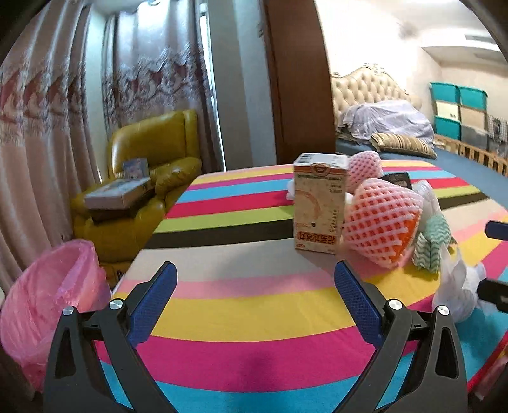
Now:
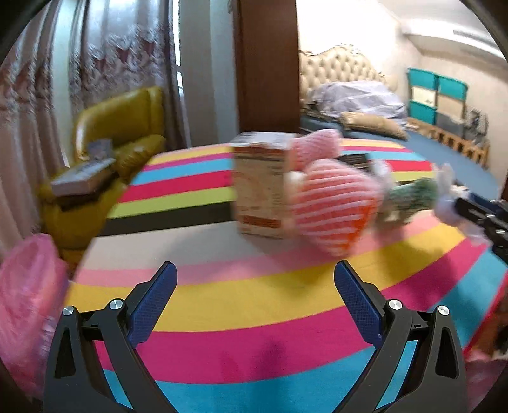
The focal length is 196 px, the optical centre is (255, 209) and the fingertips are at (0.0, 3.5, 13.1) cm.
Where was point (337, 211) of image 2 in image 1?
[386, 226]
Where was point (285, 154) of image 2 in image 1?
[344, 173]
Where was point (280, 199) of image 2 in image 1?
[337, 216]
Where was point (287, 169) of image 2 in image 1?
[345, 188]
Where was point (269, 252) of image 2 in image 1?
[324, 267]
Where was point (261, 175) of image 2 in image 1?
[320, 193]
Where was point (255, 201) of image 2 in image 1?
[313, 218]
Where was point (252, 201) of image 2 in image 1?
[310, 218]
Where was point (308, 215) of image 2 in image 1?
[359, 231]
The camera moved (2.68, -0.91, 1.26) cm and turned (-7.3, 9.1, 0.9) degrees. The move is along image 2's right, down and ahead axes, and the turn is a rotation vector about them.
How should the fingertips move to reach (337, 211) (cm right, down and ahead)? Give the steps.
In image 1: (386, 226)
Lens distortion: too large to triangulate
Estimated depth ≈ 14.9 cm
Right of the camera ≈ 6.6 cm
Down from the camera ≈ 0.2 cm
Offset = (right, down, depth) - fingertips = (6.6, 0.2, 14.9) - (0.0, 3.5, 13.1) = (6.6, -3.3, 1.8) cm
Between the fingers? no
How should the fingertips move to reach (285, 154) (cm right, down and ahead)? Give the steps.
In image 1: (344, 173)
Lens distortion: too large to triangulate
Estimated depth ≈ 14.7 cm
Right of the camera ≈ 2.3 cm
Down from the camera ≈ -4.3 cm
Offset = (right, down, depth) - fingertips = (2.3, -4.3, 14.7) - (0.0, 3.5, 13.1) = (2.3, -7.8, 1.6) cm
Between the fingers? no
